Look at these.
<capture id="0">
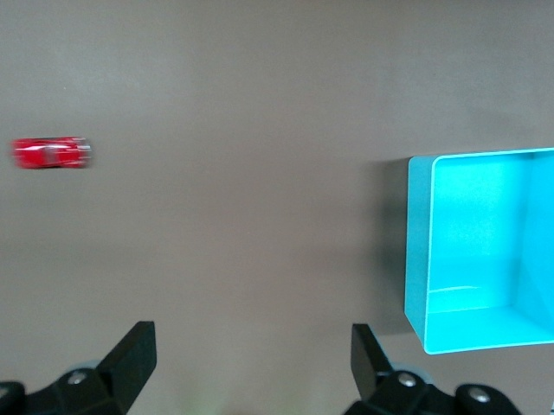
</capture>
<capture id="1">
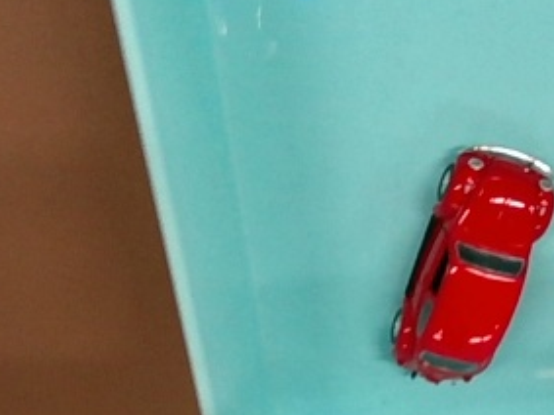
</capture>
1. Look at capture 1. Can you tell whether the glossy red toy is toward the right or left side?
right
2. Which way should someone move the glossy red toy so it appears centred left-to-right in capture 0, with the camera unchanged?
right
